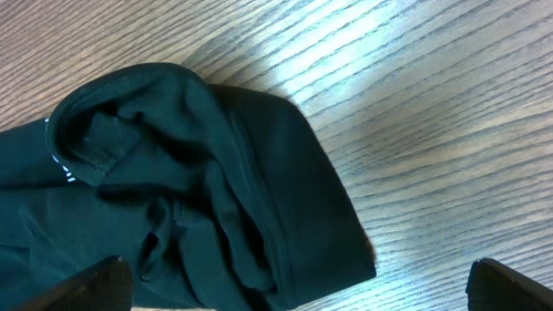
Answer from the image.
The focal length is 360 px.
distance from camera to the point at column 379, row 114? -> ~8.9 in
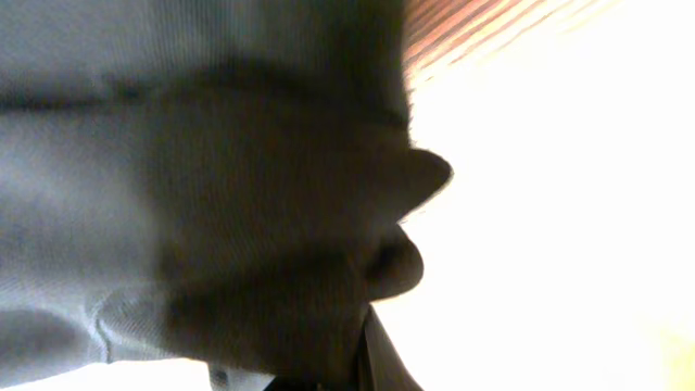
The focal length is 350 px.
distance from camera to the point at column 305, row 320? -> ~3.3 in
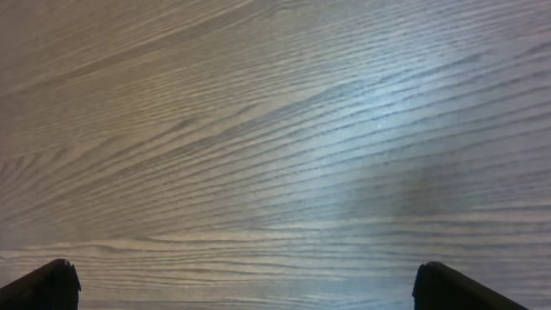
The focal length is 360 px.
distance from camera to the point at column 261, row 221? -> ~14.0 in
